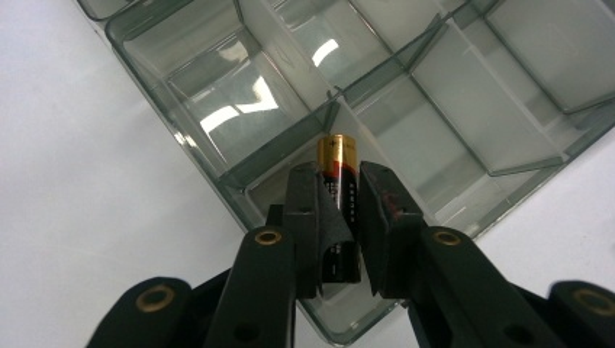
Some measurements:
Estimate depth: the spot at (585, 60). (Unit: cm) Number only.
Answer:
12.5
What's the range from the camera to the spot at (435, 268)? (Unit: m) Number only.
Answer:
0.062
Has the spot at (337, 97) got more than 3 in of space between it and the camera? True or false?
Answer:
True.
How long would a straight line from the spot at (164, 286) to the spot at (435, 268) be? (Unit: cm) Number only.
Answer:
5.3
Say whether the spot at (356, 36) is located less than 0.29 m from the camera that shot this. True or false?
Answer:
True.
